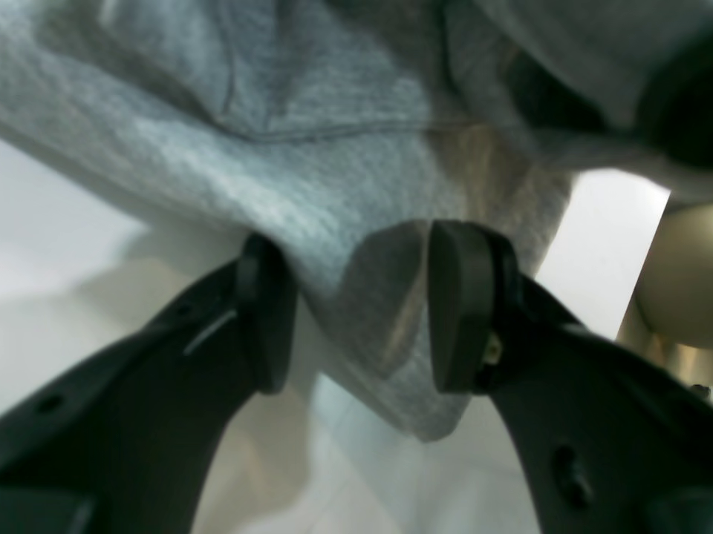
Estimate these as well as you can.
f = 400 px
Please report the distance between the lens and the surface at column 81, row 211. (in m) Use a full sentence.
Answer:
The distance from the camera to the surface at column 81, row 211 is 0.094 m.
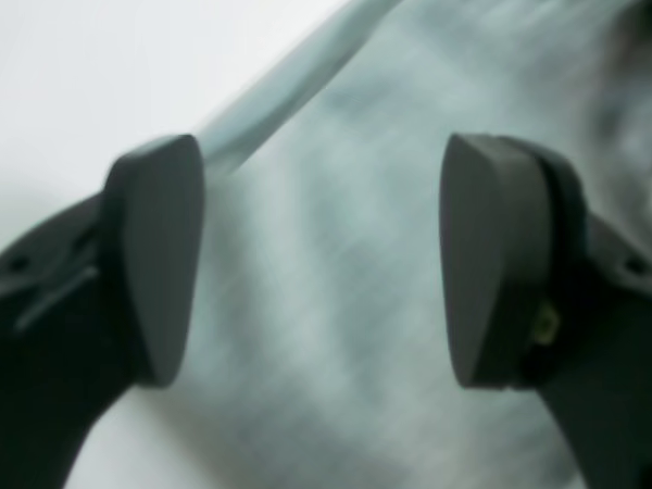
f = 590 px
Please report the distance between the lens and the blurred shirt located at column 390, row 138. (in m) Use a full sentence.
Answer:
The distance from the camera to the blurred shirt located at column 390, row 138 is 0.233 m.
